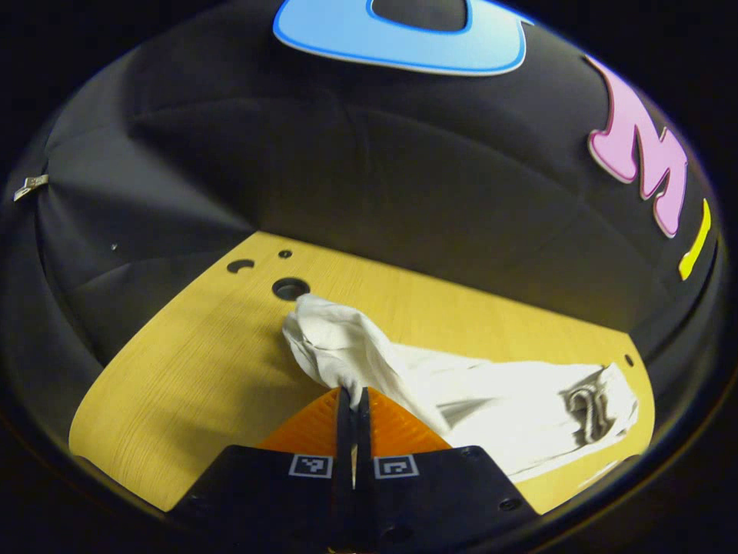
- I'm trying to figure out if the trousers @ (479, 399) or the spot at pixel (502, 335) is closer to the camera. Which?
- The trousers @ (479, 399)
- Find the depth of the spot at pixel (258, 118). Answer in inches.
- 8.8 inches
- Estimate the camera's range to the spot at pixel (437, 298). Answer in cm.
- 38.9 centimetres
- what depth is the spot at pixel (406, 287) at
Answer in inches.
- 15.6 inches
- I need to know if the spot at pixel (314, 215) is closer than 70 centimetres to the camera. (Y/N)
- Y
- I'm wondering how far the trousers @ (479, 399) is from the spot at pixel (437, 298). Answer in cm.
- 20.3 centimetres
